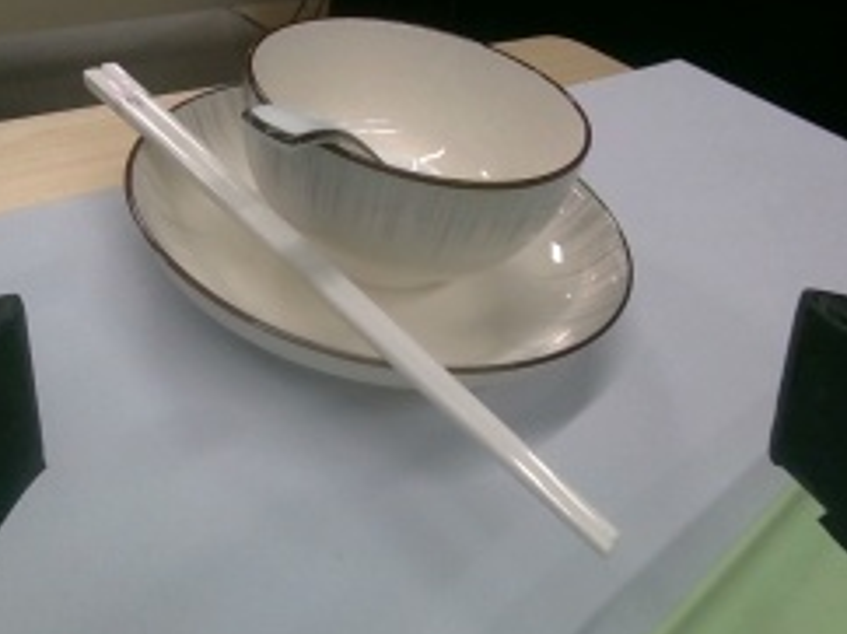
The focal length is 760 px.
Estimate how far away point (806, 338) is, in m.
0.08
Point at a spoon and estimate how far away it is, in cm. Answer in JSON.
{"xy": [299, 131], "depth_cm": 18.1}
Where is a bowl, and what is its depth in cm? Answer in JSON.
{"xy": [474, 131], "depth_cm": 28.2}
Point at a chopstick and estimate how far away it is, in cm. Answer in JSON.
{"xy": [113, 85], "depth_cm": 28.3}
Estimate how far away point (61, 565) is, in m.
0.18
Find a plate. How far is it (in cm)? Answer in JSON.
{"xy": [505, 320], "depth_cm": 26.7}
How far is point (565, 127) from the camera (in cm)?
25.5
